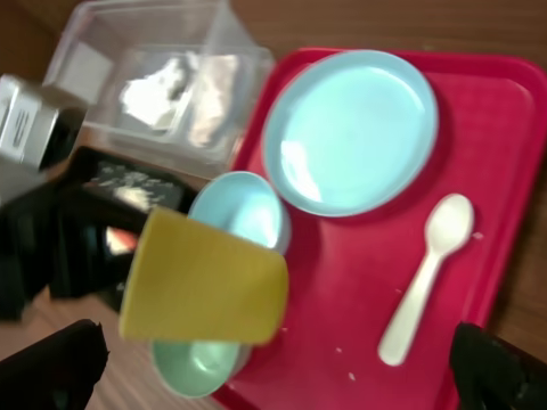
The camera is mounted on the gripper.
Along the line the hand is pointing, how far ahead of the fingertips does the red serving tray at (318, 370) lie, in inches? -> 7.2 inches along the approach axis.
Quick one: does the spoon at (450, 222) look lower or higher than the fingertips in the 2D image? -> The spoon at (450, 222) is higher in the 2D image.
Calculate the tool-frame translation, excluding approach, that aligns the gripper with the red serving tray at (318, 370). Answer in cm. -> Move the gripper 4.0 centimeters to the right and 22.0 centimeters down.
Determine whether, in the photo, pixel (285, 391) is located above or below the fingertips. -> Pixel (285, 391) appears below the fingertips in the photo.
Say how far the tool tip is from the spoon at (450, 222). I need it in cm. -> approx 27.2 centimeters
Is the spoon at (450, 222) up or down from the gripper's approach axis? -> In the gripper's own frame, pointing straight at the spoon at (450, 222) requires the gripper to move down.
